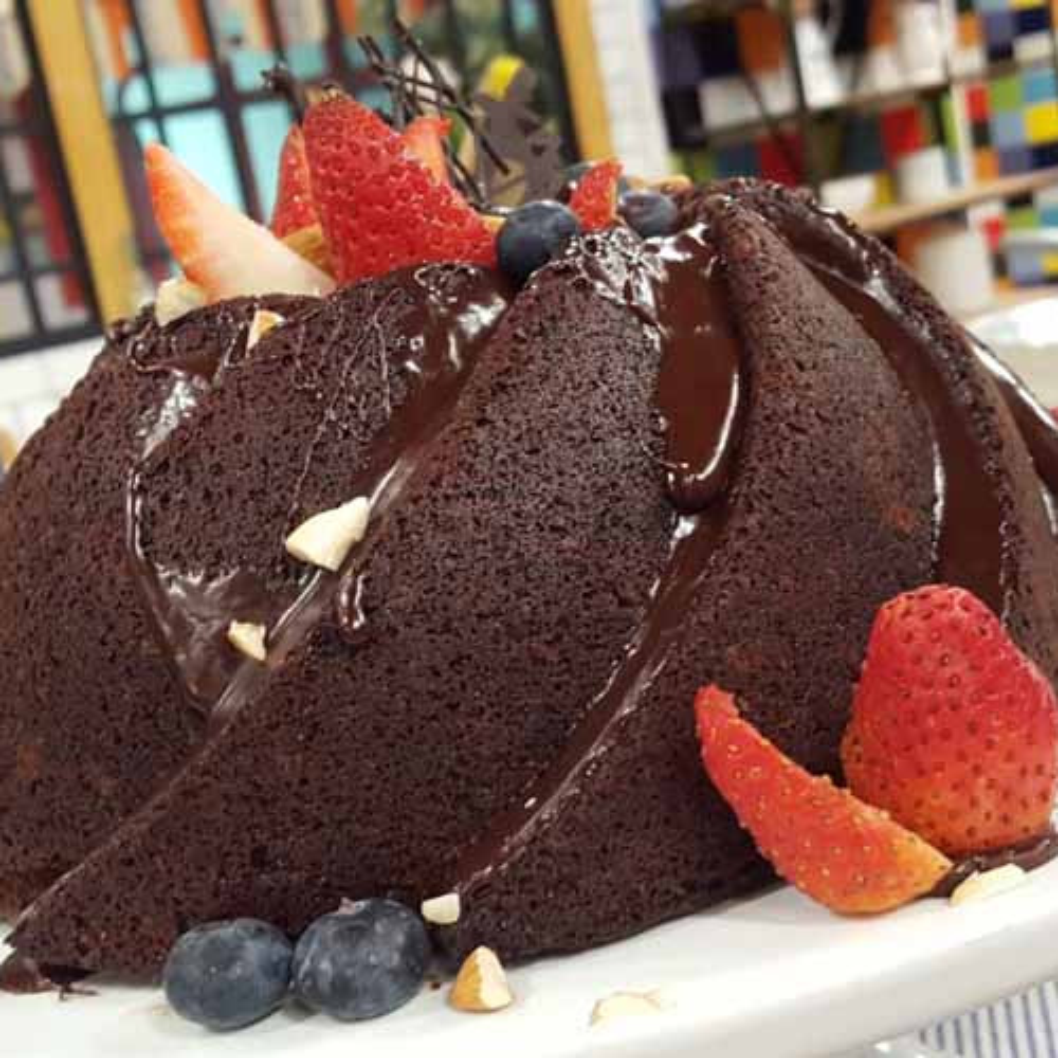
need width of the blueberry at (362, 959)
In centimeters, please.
1.7 centimeters
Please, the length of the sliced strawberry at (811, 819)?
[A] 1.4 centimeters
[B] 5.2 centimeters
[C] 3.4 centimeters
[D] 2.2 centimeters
[C] 3.4 centimeters
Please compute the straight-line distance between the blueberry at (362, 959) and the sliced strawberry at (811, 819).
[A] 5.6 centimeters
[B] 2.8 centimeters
[A] 5.6 centimeters
